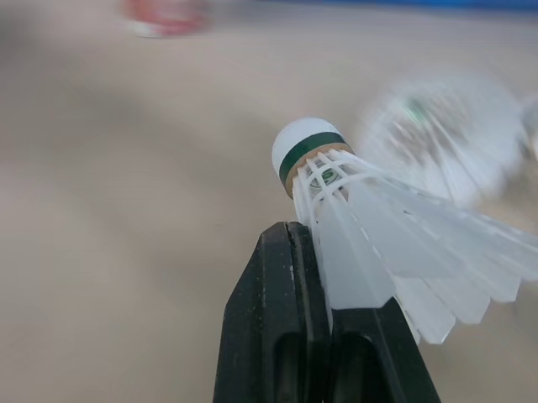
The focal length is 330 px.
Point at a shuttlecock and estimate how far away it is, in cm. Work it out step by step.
Location: (445, 133)
Endpoints: (381, 100), (521, 163)
Apparent size = sqrt((521 - 381)**2 + (163 - 100)**2) = 154 px
Physical size ~ 8.2 cm
Distance = focal length * physical size / apparent size = 330 * 8.2 / 154 = 17.6 cm
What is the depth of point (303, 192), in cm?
9.8
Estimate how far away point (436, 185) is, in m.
0.16
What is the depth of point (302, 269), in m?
0.07
